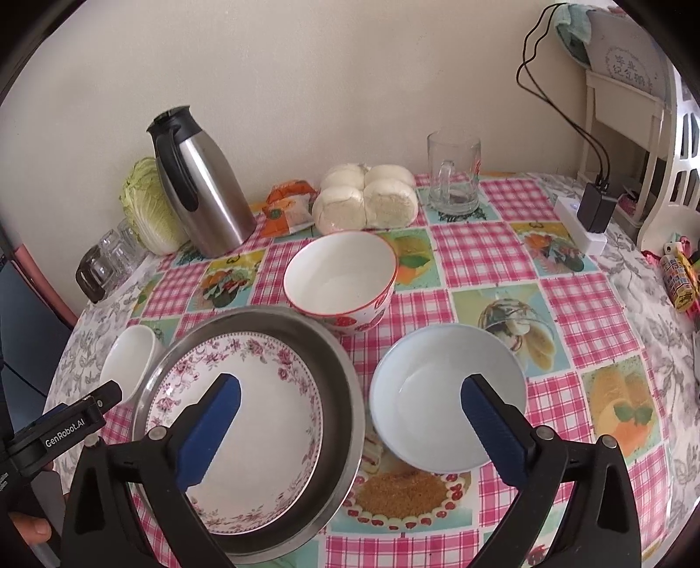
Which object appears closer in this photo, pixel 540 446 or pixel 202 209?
pixel 540 446

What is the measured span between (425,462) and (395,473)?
2.14 inches

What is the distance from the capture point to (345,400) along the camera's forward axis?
0.583ft

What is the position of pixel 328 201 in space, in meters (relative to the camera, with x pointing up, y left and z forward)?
(0.132, 0.027, 0.342)

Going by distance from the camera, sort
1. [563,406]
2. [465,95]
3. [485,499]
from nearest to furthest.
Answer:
[485,499] < [563,406] < [465,95]

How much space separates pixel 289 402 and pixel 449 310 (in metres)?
0.186

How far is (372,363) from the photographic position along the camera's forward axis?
10.03 inches

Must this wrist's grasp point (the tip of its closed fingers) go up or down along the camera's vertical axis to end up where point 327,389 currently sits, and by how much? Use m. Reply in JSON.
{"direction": "down", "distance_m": 0.029}

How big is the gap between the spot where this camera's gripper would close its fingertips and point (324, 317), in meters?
0.102

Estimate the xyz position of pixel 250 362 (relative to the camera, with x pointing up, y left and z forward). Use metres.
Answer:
(-0.059, 0.094, 0.238)

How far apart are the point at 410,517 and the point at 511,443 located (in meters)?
0.158

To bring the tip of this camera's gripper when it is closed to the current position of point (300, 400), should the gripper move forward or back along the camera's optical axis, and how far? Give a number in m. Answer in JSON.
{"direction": "forward", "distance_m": 0.074}

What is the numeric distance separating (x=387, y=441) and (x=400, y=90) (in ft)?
1.772

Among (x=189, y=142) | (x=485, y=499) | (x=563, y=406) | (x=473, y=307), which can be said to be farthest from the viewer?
(x=189, y=142)

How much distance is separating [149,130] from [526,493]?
0.523m

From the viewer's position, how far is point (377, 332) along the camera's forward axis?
0.276 m

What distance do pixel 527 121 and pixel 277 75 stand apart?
0.518 metres

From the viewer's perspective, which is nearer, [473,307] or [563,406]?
[563,406]

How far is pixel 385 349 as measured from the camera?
0.859 feet

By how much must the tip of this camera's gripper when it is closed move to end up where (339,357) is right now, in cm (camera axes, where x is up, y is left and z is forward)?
(-0.6, 0.8, 7.0)

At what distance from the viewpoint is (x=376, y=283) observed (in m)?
0.290

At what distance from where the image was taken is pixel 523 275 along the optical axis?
27.8 centimetres

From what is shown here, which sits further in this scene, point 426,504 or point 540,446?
point 426,504

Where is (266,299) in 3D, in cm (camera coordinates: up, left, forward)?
(0.1, 10.6, 33.7)

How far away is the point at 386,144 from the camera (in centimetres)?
47.3

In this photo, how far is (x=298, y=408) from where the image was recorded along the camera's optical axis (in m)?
0.201

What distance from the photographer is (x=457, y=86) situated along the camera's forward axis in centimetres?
36.0
